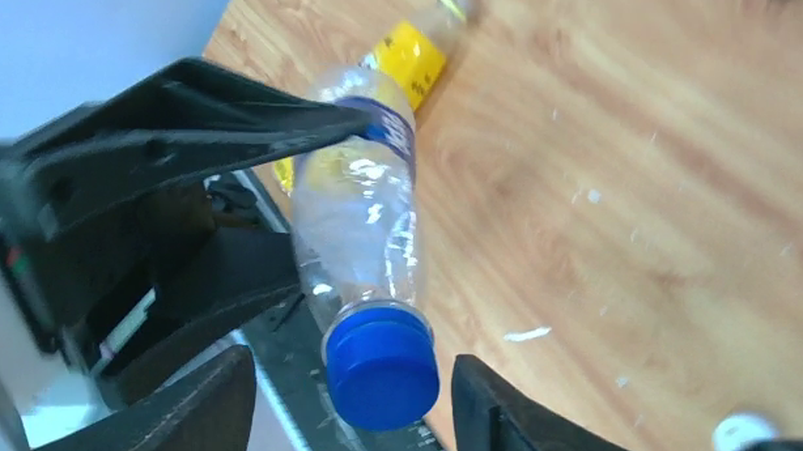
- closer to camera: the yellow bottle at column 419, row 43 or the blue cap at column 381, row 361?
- the blue cap
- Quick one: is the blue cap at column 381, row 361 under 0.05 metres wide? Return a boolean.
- true
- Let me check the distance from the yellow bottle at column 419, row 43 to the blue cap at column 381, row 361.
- 14.6 inches
